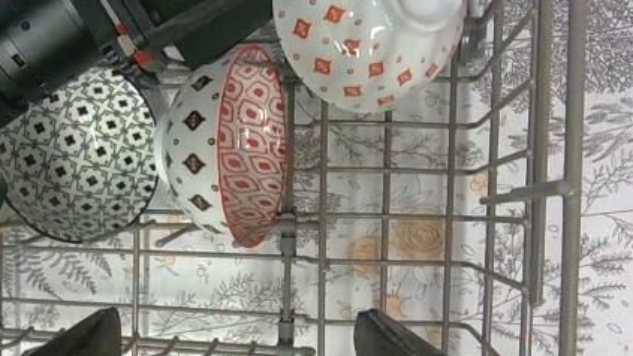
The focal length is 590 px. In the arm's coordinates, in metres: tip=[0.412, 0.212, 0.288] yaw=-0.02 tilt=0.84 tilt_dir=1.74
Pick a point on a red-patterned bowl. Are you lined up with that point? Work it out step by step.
Red-patterned bowl: at (222, 136)
Going straight down, the gripper lands at: (319, 244)
Error right in the picture: about -0.043 m
Error up in the picture: about 0.064 m
Picture right, in the arm's axes = (cos(yaw), sin(yaw)) = (cos(-0.02), sin(-0.02)) = (1.000, -0.020)
Picture up, in the arm's axes = (-sin(yaw), cos(yaw)) = (0.020, 1.000)
Move = error right * picture right + error up * picture up = -0.043 * (1.000, -0.020) + 0.064 * (0.020, 1.000) = (-0.042, 0.065) m
Target = tip + move = (0.412, 0.212) + (-0.042, 0.065) = (0.370, 0.277) m
Length of the move = sqrt((-0.042)^2 + 0.065^2) = 0.077 m
Lined up (within 0.02 m)? 0.077 >= 0.02, so no
